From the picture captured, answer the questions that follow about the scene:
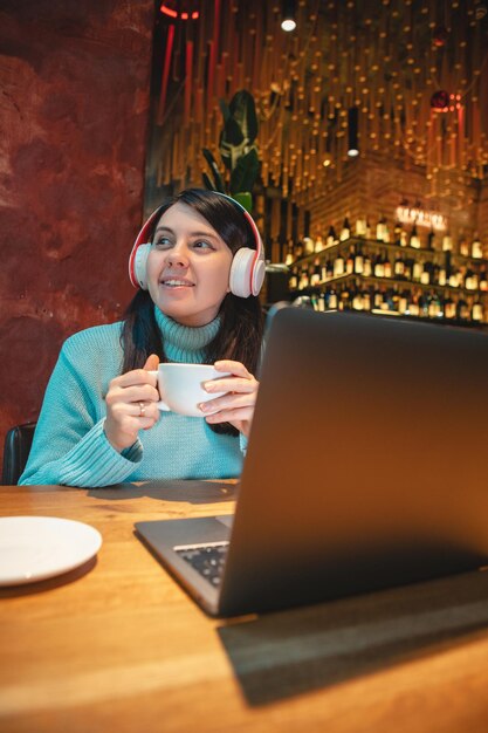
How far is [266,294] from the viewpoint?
5.68 m

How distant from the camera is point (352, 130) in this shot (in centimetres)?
461

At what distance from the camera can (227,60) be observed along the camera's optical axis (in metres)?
3.55

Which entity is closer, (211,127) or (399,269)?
(211,127)

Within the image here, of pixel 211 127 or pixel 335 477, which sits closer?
pixel 335 477

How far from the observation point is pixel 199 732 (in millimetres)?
289

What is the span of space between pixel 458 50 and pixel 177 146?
2.27 metres

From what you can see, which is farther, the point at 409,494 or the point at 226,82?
the point at 226,82

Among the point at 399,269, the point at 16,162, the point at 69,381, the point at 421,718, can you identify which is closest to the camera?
the point at 421,718

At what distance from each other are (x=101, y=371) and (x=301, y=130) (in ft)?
13.3

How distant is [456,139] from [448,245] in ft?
3.96

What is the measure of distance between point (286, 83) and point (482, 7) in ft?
4.51

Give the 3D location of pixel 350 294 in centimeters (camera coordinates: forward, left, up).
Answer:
(516, -112, 75)

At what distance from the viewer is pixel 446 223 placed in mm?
5566

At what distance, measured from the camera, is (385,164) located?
5.25 meters

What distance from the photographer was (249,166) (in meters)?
2.28

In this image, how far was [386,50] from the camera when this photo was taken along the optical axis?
3824 mm

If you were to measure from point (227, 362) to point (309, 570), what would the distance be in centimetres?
39

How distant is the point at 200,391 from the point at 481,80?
4238 mm

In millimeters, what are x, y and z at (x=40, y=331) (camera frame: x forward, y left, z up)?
(1865, 771, 131)

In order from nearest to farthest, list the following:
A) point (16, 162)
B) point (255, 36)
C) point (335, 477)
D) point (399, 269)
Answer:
point (335, 477), point (16, 162), point (255, 36), point (399, 269)

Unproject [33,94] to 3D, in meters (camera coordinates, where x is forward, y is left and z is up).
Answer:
(1.86, 0.80, 1.03)

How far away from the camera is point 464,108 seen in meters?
4.05
